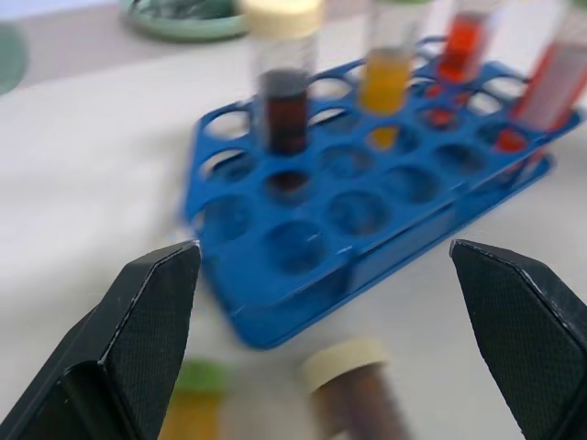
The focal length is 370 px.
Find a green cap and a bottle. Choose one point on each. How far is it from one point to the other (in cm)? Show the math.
Green cap: pixel (200, 376), depth ~ 16.1 cm
Bottle: pixel (343, 375), depth ~ 14.8 cm
Offset across the image ~ 6.2 cm
Depth offset = 16.1 - 14.8 = 1.3 cm
Straight-line distance = sqrt(offset across the image**2 + depth offset**2) = sqrt(6.2**2 + 1.3**2) = 6.3 cm
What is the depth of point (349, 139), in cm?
21.0
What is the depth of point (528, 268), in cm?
7.4
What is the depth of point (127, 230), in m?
0.22
